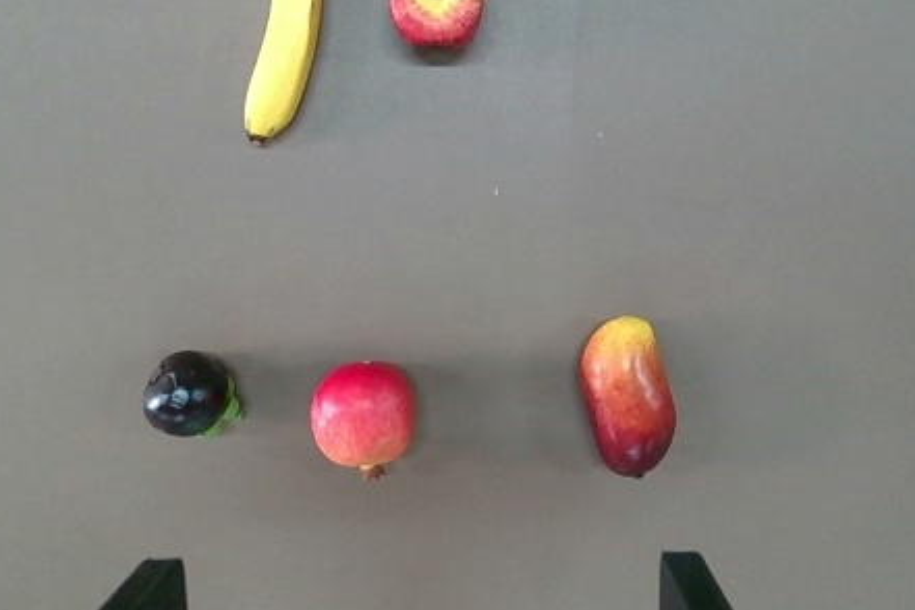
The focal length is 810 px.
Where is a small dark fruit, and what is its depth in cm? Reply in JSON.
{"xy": [191, 395], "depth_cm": 57.4}
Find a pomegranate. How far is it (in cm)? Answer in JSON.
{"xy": [362, 418], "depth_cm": 56.7}
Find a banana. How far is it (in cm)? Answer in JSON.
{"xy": [287, 5], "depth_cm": 55.3}
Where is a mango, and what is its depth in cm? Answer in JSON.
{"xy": [627, 395], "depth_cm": 58.4}
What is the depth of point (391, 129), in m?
0.60
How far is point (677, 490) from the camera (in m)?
0.65
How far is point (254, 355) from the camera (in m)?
0.62
